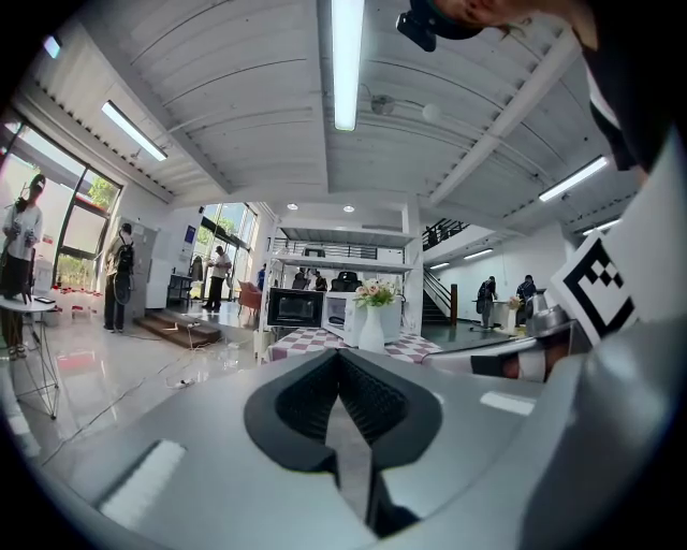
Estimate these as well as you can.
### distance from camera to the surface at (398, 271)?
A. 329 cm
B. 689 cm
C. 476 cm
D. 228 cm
D. 228 cm

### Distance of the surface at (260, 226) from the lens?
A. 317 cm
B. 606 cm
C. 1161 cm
B. 606 cm

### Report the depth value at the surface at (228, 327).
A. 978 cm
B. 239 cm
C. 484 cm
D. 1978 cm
B. 239 cm

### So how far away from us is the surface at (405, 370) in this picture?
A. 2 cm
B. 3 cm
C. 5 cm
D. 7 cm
D. 7 cm

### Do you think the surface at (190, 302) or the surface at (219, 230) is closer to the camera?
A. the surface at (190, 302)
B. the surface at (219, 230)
A. the surface at (190, 302)

